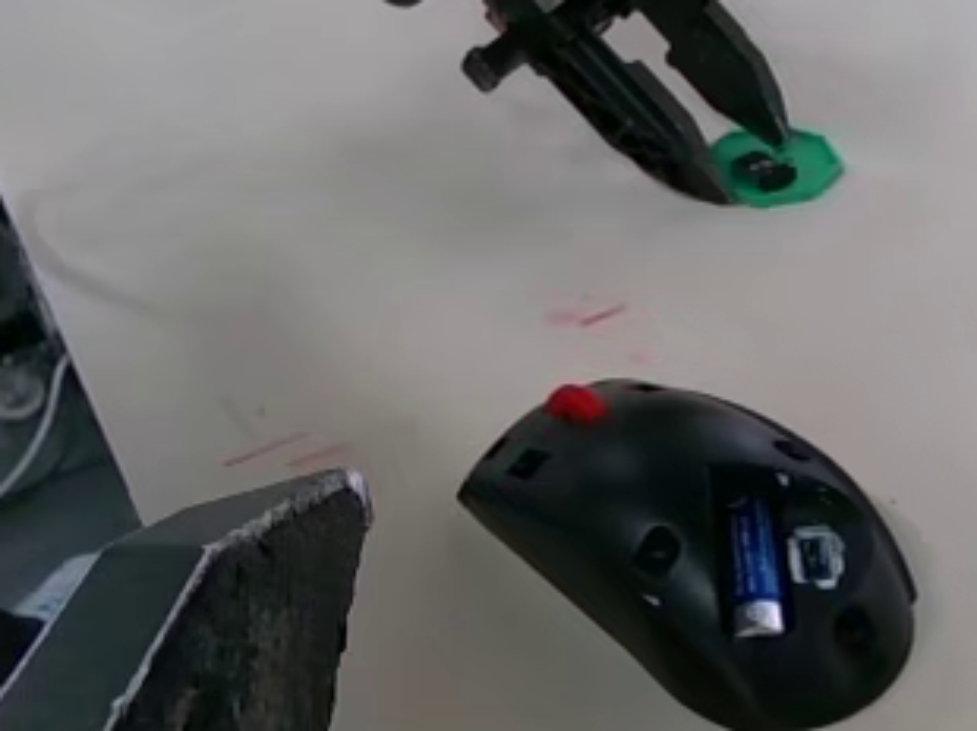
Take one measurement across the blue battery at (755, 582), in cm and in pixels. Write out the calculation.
True span ~ 2.9 cm
Edge pixels: (751, 495), (758, 634)
Span in pixels = sqrt((758 - 751)**2 + (634 - 495)**2) = 139 px
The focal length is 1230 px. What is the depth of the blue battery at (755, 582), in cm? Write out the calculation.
Depth = focal length * true span / span in pixels = 1230 * 2.9 / 139 = 25.7 cm
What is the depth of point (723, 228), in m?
0.38
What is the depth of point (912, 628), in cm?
25.6
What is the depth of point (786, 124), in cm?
41.0
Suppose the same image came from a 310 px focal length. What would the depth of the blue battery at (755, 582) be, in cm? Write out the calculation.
Depth = focal length * true span / span in pixels = 310 * 2.9 / 139 = 6.5 cm
